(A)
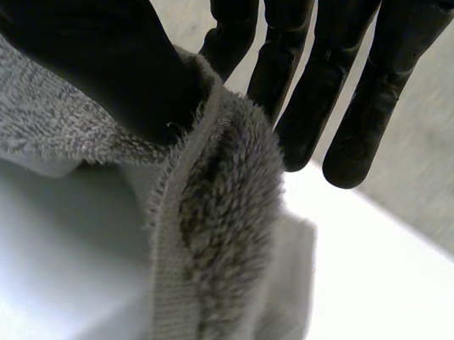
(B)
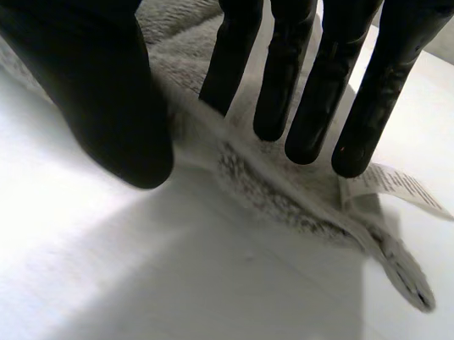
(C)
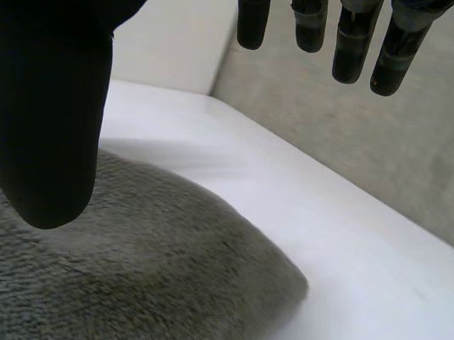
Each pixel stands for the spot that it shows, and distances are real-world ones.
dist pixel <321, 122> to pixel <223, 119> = 22 cm
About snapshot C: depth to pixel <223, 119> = 75 cm
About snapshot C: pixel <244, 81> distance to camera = 87 cm
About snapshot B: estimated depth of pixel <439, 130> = 39 cm
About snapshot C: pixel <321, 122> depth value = 72 cm
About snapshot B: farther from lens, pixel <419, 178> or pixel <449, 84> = pixel <449, 84>
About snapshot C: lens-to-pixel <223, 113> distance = 81 cm
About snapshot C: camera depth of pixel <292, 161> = 66 cm
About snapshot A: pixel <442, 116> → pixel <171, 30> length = 60 cm
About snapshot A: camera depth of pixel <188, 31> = 76 cm
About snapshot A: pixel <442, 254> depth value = 58 cm
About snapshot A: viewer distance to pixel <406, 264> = 51 cm
